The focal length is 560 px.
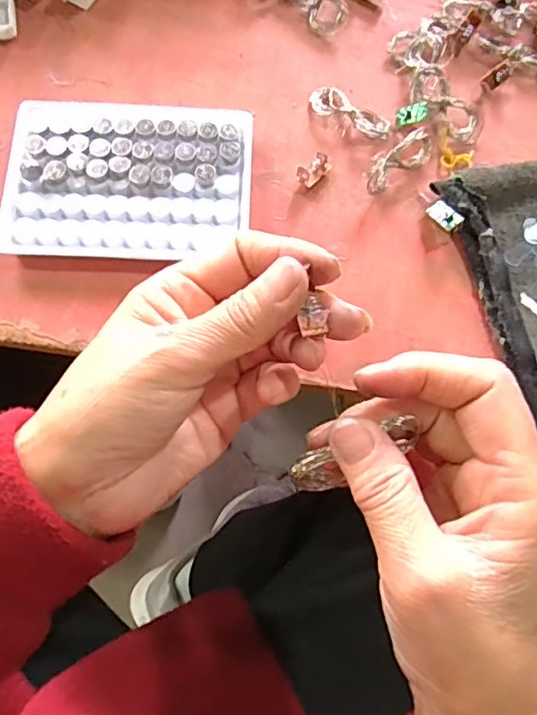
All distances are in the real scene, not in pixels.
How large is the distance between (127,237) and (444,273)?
171 millimetres

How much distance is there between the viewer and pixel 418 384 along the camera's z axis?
0.615 feet

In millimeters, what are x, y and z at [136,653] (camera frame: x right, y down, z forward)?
(-81, 182, 347)

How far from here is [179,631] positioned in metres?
0.363

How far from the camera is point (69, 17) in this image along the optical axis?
0.350 metres

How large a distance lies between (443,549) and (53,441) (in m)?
0.130

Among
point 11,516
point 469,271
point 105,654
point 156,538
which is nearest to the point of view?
point 11,516

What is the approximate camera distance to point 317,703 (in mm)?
366

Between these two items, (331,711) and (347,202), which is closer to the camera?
(347,202)

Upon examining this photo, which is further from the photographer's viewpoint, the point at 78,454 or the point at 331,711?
the point at 331,711

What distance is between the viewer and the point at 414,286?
30.5 cm

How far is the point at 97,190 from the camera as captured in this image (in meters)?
0.305

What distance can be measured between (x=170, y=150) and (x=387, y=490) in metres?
0.222

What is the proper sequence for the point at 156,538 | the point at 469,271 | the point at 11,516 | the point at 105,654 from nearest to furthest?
the point at 11,516 < the point at 469,271 < the point at 105,654 < the point at 156,538

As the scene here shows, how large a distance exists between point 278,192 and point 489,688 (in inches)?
9.88

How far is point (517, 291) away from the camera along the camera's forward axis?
29.4 cm

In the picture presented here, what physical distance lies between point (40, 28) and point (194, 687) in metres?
0.415

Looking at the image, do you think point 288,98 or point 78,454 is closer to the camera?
point 78,454

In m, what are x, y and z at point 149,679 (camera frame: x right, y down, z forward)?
(-0.072, 0.195, 0.341)

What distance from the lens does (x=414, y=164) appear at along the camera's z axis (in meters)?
0.325

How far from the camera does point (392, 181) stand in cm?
32.4

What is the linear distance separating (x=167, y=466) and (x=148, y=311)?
5.9cm

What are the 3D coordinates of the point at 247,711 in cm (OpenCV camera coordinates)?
(-1.3, 21.6, 34.3)
